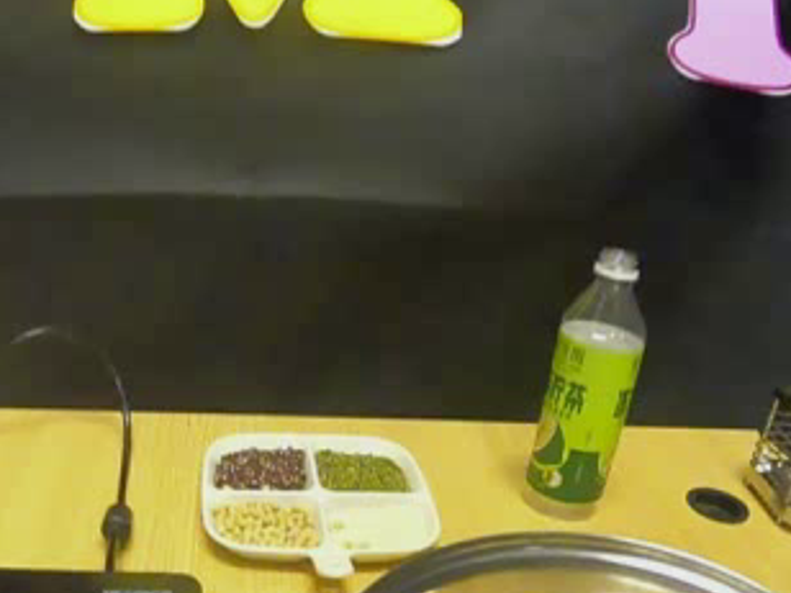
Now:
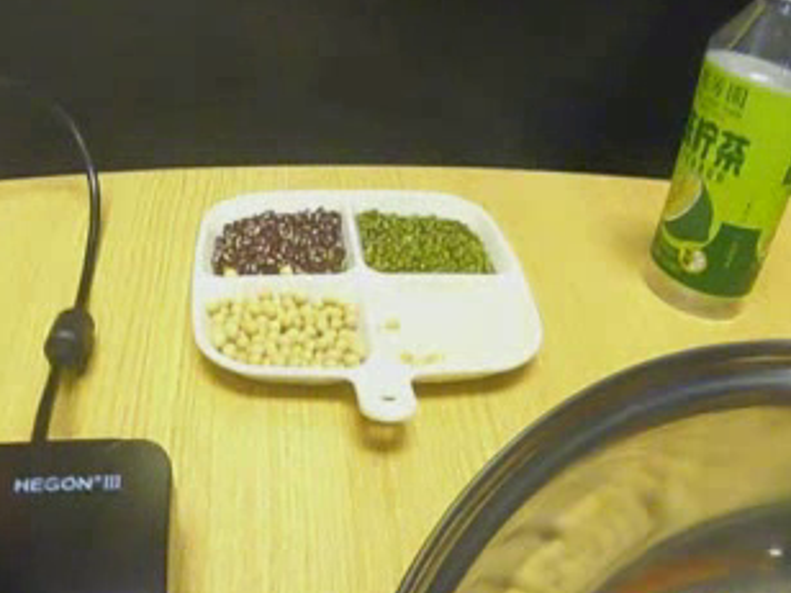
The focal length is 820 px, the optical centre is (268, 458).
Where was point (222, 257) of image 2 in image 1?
[220, 477]
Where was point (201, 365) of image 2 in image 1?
[209, 546]
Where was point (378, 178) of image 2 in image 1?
[331, 426]
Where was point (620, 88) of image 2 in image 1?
[520, 350]
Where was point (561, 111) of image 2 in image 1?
[474, 371]
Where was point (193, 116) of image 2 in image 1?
[195, 370]
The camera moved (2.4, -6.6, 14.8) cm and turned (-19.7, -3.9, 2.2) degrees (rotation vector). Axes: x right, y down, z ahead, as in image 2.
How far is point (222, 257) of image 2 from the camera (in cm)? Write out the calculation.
In image 1: (220, 477)
Lens distortion: too large to triangulate
Depth by eye ≈ 37.9 cm
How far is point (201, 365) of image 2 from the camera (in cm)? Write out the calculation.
In image 1: (209, 546)
Lens distortion: too large to triangulate
Depth by eye ≈ 34.3 cm
